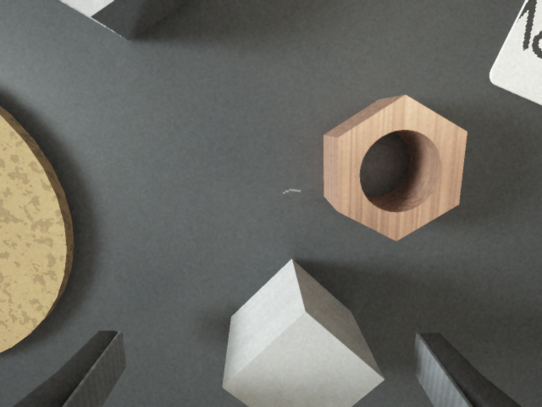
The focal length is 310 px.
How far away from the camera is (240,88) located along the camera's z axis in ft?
0.290

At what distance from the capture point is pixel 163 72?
0.086 metres

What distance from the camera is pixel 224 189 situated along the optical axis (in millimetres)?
96

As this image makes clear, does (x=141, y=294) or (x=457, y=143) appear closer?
(x=457, y=143)

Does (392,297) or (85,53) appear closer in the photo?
(85,53)

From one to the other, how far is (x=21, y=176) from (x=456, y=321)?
0.146m

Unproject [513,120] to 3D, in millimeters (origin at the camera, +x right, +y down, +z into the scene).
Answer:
(73, -25, 94)

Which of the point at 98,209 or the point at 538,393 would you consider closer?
the point at 98,209

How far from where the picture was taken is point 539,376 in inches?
4.70

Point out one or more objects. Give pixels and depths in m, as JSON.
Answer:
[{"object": "block", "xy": [297, 348], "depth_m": 0.077}, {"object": "nut", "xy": [422, 179], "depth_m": 0.088}]

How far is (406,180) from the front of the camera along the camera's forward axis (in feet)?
0.314

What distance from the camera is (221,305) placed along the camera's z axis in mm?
106

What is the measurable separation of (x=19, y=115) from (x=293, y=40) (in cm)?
7.9

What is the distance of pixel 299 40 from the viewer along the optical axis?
0.086 metres

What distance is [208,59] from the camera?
3.39 inches

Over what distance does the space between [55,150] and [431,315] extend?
0.131 meters

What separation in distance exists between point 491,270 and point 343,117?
0.073m

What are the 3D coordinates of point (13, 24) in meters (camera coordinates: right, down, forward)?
(-0.067, -0.047, 0.082)
